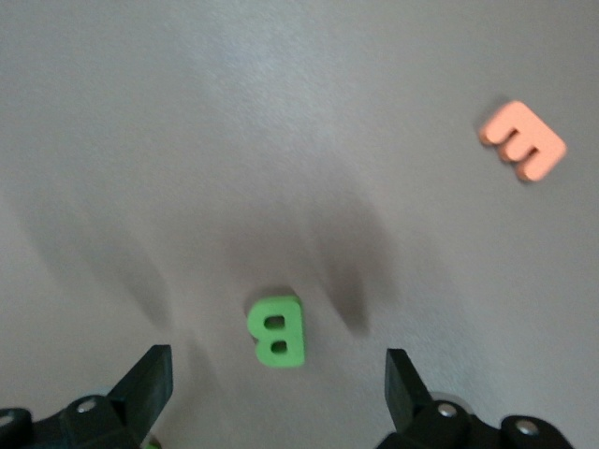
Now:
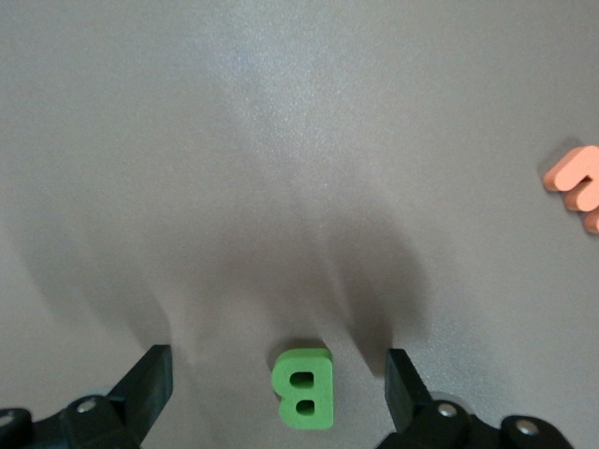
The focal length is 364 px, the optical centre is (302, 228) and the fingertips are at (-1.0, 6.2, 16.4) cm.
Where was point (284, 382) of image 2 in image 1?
[259, 325]
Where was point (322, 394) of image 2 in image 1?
[293, 335]
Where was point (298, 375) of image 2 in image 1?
[270, 319]
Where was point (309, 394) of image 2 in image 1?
[282, 335]
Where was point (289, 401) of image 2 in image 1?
[264, 343]
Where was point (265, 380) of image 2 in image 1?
[242, 325]
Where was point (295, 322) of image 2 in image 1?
[268, 274]
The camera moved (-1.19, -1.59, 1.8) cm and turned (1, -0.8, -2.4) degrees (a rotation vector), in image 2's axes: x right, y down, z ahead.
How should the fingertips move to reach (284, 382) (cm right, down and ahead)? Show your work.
Same point in image 1: (259, 325)
Lens distortion: small
With the camera's turn undone = (259, 325) rotated by (-1, 0.8, 2.4) degrees = (260, 330)
Disparity in y = 330 − 382 = -52 px
Pixels from centre = 330 − 228 = 102 px
Depth = (focal length × move down − pixels from centre × move ahead) / disparity = (364 × (-1.59) − 102 × 1.8) / (-52) = (-578.76 − 183.6) / (-52) = -762.36 / (-52) = 14.7 cm
Right of the camera = (x − centre x) × depth / focal length = (284 − 302) × 14.7 / 364 = -0.7 cm
Down from the camera = (y − centre y) × depth / focal length = (382 − 228) × 14.7 / 364 = 6.2 cm
Offset = (right, down, depth) − fingertips = (-0.7, 6.2, 14.7) − (-1.0, 6.2, 16.4) = (0.3, 0.0, -1.7) cm
Between the fingers? yes
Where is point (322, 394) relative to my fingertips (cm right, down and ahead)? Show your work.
Same point in image 1: (293, 335)
Lens distortion: small
With the camera's turn undone = (293, 335) rotated by (-1, 0.8, 2.4) degrees = (293, 342)
Disparity in y = 342 − 394 = -52 px
Pixels from centre = 342 − 228 = 114 px
Depth = (focal length × move down − pixels from centre × move ahead) / disparity = (364 × (-1.59) − 114 × 1.8) / (-52) = (-578.76 − 205.2) / (-52) = -783.96 / (-52) = 15.1 cm
Right of the camera = (x − centre x) × depth / focal length = (322 − 302) × 15.1 / 364 = 0.8 cm
Down from the camera = (y − centre y) × depth / focal length = (394 − 228) × 15.1 / 364 = 6.9 cm
Offset = (right, down, depth) − fingertips = (0.8, 6.9, 15.1) − (-1.0, 6.2, 16.4) = (1.8, 0.7, -1.3) cm
Between the fingers? yes
